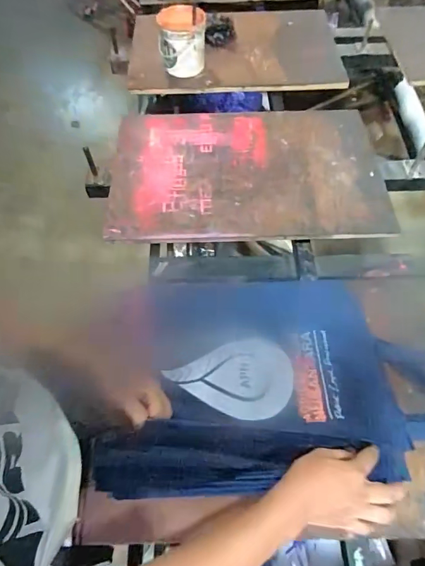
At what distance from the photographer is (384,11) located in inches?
56.62

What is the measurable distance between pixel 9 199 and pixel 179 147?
1.582 meters

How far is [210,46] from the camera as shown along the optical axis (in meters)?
1.144

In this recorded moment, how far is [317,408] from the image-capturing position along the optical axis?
0.576 metres

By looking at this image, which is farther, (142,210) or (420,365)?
(142,210)

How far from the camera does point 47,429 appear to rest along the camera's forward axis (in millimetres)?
450

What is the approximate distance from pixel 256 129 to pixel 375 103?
1819 mm

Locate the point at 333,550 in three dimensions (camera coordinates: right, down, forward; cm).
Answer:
(31.7, 70.0, 101.4)

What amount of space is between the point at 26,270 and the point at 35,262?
64 mm

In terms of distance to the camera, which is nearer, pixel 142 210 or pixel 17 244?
pixel 142 210

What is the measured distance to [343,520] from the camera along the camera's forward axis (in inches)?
17.37

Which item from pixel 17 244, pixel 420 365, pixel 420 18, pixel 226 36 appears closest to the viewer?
pixel 420 365

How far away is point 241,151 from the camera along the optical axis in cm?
92.2

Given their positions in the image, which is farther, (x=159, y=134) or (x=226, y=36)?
(x=226, y=36)

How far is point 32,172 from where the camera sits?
213.2cm

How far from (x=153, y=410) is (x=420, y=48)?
66.99 inches

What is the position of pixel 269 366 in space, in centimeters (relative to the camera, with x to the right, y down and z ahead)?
(9.1, 13.3, 61.7)

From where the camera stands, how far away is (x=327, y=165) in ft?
2.912

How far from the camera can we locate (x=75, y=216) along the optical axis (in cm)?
217.8

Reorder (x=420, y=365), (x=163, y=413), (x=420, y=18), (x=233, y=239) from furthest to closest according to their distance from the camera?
(x=420, y=18)
(x=233, y=239)
(x=420, y=365)
(x=163, y=413)

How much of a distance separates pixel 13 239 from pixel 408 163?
193.5 cm

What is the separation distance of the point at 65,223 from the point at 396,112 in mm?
2022

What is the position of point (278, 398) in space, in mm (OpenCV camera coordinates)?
(100, 175, 589)
